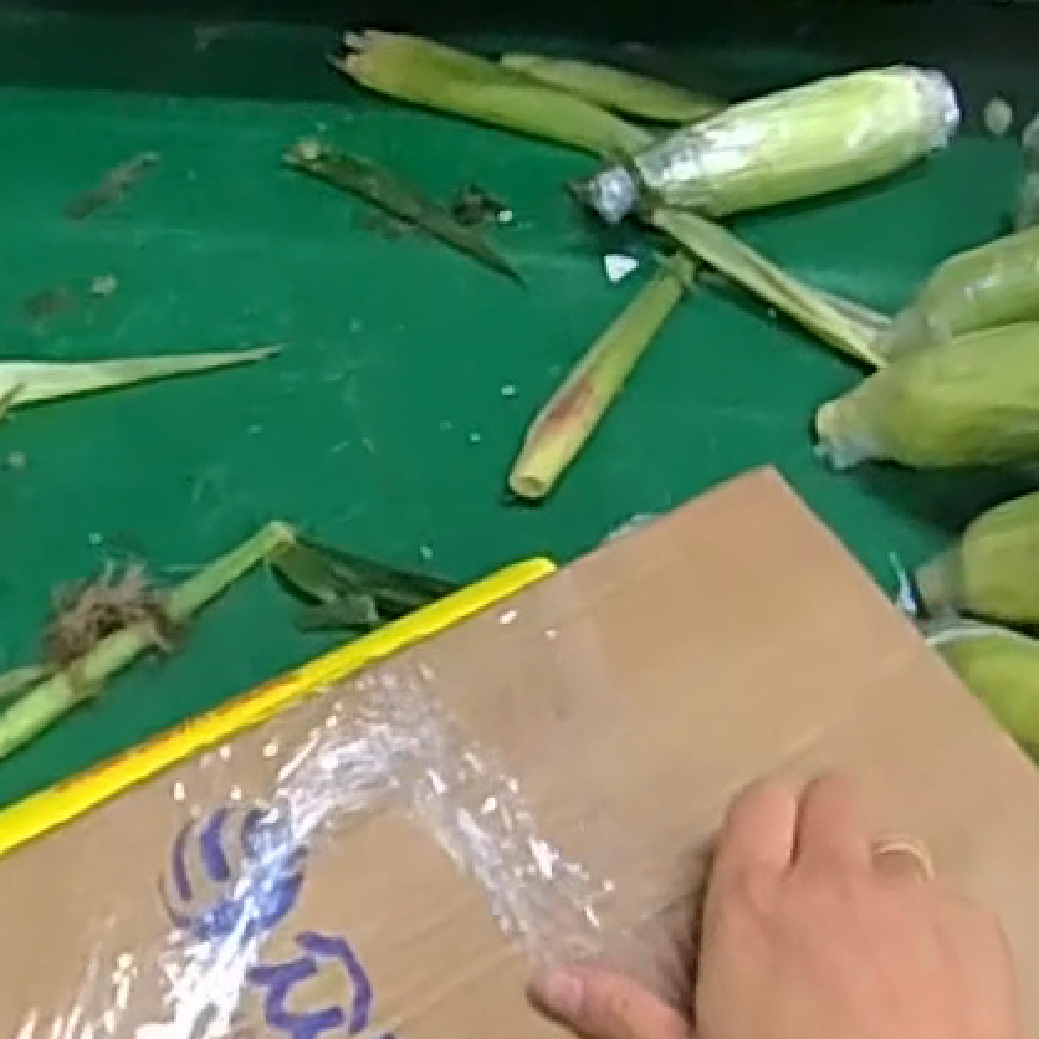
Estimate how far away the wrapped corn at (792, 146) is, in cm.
91.8
